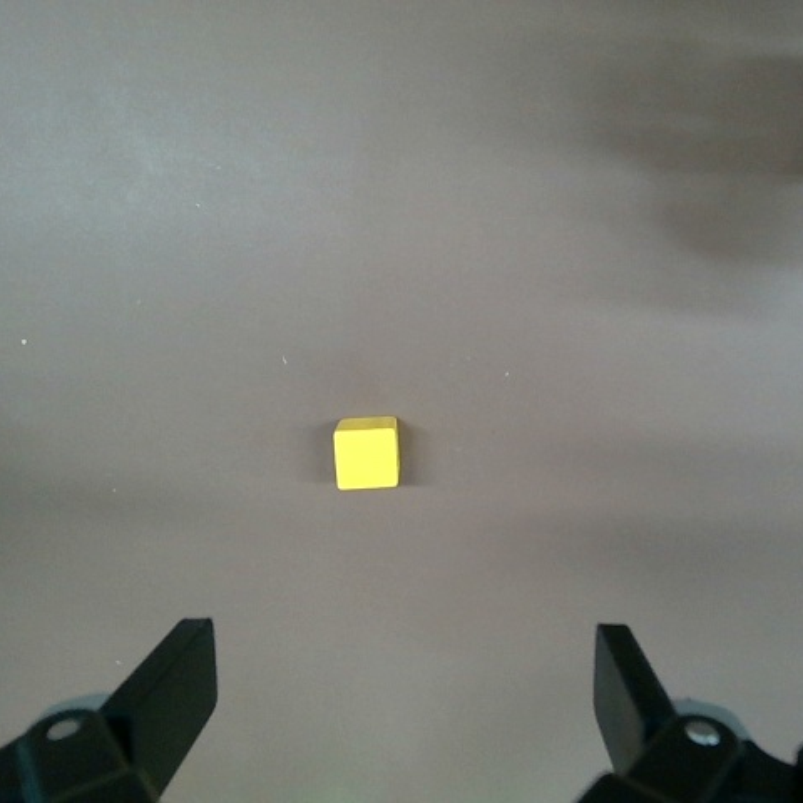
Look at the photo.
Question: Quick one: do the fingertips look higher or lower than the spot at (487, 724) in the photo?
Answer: Higher.

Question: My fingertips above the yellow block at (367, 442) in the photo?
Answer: No.

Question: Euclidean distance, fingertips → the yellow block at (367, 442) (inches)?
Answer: 14.2 in.

